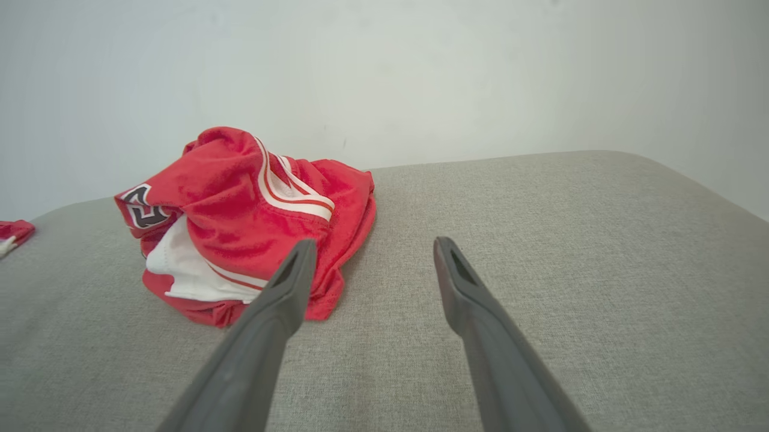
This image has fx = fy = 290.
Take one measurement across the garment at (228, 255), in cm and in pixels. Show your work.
True span ≈ 14.2 cm
Edge pixels: (206, 323), (264, 147)
Span in the image = √((264 − 206)² + (323 − 147)²) = 185 px
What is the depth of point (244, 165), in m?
0.208
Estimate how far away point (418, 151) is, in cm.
60.9
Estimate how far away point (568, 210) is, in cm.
29.2
